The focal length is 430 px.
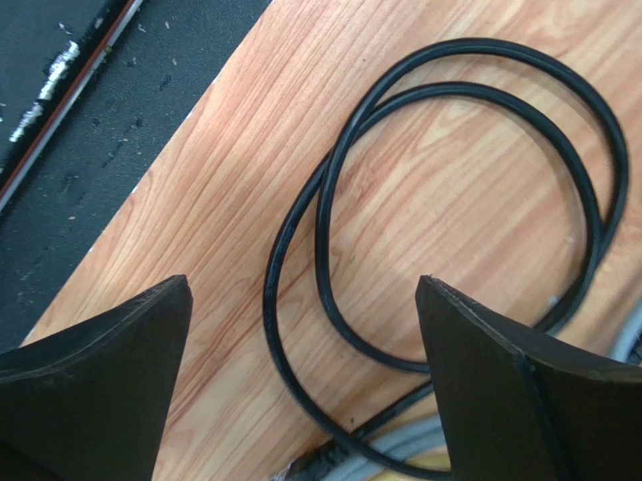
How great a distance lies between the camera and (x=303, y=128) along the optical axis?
6.05 inches

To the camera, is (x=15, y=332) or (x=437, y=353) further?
(x=15, y=332)

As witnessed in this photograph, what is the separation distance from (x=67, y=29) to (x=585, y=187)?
0.626ft

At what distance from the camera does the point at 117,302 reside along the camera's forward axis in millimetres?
163

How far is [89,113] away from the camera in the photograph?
0.479 ft

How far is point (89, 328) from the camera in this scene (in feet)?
0.32

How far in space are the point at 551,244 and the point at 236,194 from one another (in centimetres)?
12.6

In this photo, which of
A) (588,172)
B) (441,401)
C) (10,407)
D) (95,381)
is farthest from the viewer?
(588,172)

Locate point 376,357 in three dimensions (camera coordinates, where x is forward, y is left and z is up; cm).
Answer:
(17.5, -2.2, -4.7)

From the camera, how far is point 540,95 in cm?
16.0

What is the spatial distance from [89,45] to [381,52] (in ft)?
0.32

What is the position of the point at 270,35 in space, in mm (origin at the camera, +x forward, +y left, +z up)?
(144, 17, 69)

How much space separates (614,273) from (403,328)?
0.09 m

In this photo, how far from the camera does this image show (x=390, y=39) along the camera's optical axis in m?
0.15

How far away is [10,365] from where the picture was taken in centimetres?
7.4

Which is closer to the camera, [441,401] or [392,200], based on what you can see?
[441,401]

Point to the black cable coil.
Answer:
(484, 43)

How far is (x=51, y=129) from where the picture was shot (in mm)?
146
